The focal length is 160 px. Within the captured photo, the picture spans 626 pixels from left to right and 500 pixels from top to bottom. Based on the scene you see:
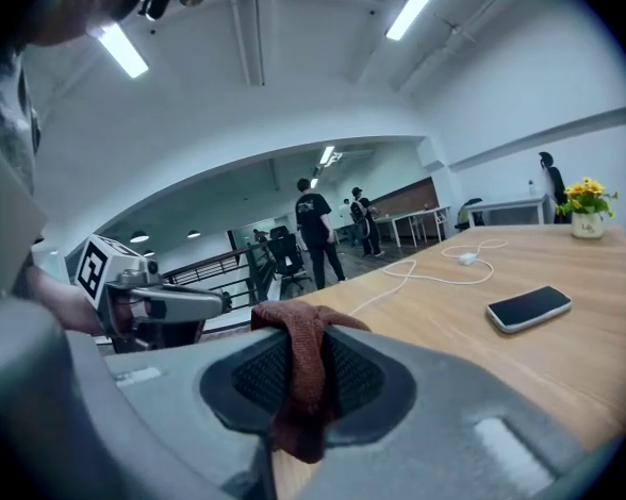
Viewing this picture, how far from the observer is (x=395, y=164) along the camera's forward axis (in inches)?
137.56

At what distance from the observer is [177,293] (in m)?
0.140

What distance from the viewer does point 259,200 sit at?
4595 mm

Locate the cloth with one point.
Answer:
(299, 354)

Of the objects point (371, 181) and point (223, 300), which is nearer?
point (223, 300)

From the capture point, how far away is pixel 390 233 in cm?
452.6

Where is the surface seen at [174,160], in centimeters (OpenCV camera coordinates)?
(-194.8, -124.3, 163.8)

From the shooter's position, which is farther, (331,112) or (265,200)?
(265,200)

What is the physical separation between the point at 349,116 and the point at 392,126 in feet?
2.557

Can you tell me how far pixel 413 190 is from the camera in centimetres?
328.7

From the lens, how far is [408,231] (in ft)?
12.779

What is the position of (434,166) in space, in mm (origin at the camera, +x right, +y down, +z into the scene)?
(2344, -1588, 2422)

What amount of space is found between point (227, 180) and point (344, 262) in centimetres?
422.1

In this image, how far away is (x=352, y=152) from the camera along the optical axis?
3.900 m

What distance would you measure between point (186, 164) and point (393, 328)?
267.8cm

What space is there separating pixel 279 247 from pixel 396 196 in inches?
133.35

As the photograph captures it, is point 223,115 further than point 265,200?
No

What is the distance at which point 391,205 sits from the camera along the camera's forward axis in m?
4.245
